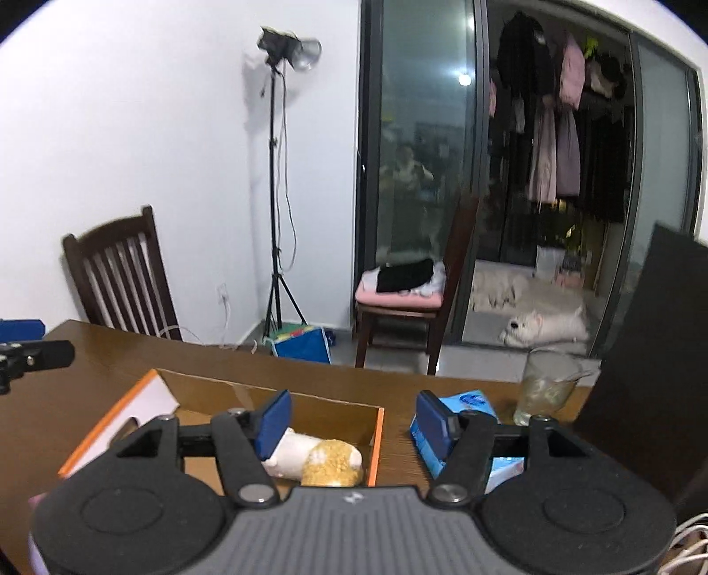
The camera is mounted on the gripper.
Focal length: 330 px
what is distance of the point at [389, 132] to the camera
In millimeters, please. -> 1550 mm.
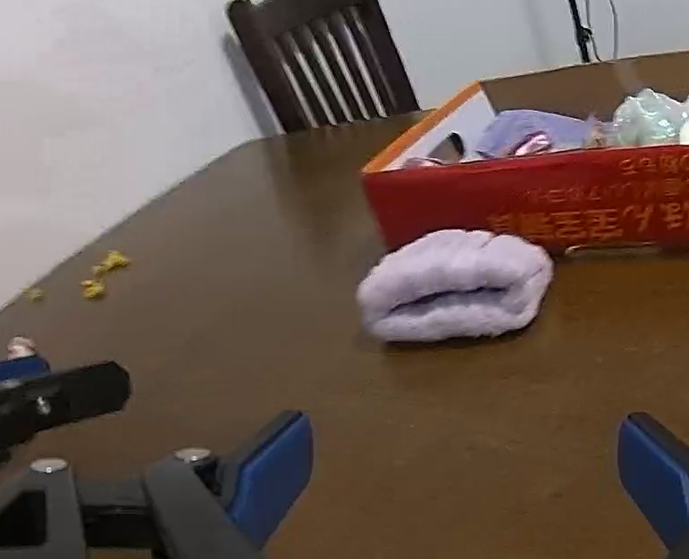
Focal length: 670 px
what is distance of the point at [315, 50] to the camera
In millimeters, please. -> 1161 mm.
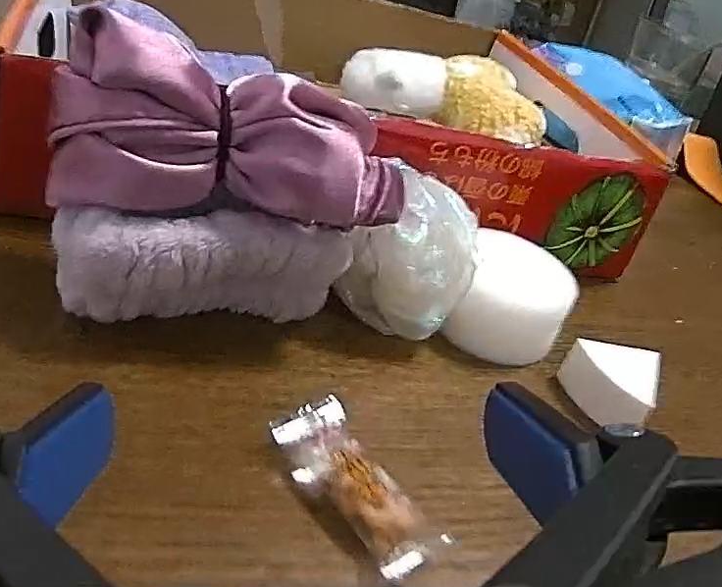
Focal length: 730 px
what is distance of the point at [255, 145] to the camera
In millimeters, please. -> 220 mm.
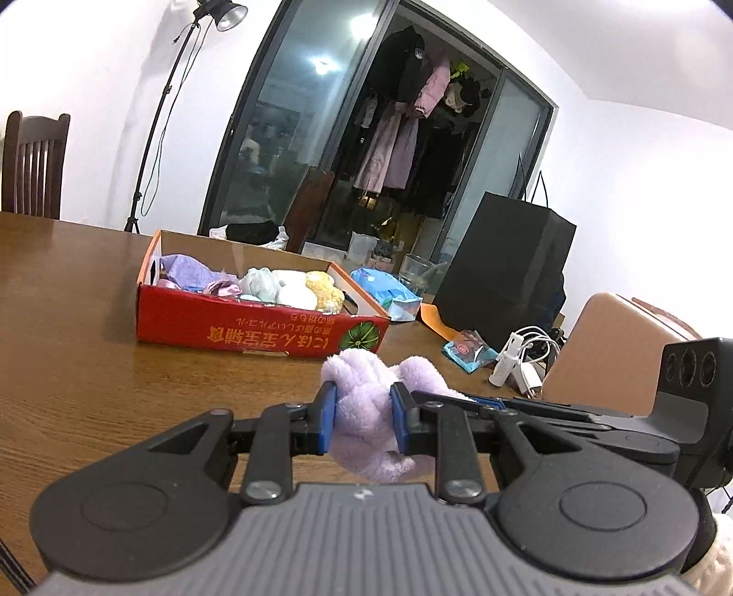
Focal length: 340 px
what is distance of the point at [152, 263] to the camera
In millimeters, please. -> 384 mm.
